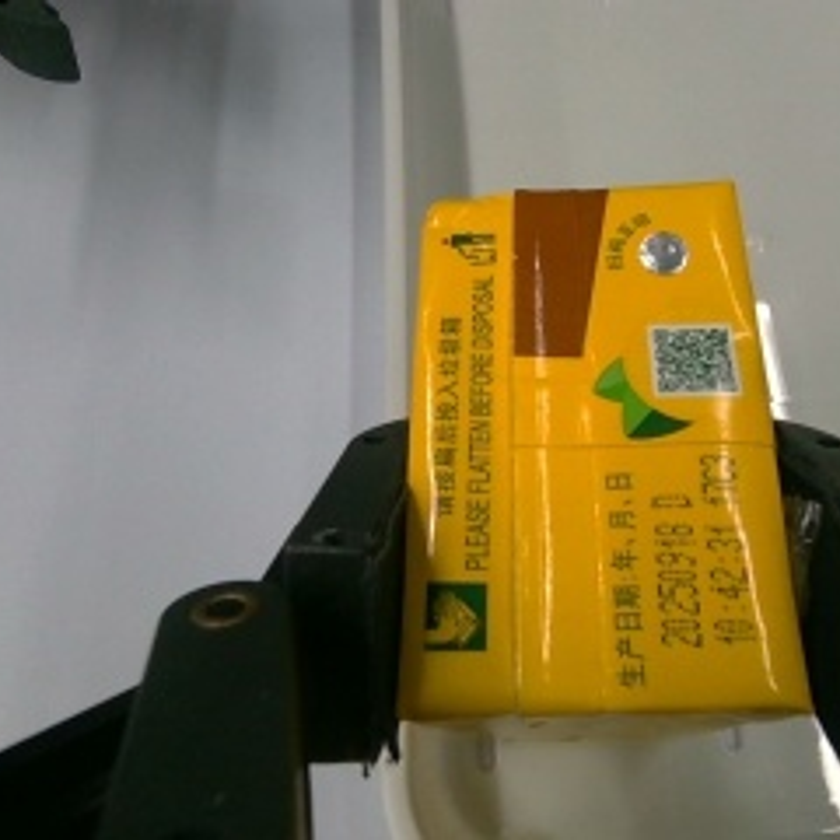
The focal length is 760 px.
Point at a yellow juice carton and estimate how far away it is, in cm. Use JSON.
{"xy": [596, 596], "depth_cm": 7.3}
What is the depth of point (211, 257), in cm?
22.7
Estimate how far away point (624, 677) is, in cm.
7.0
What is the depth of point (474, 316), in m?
0.084
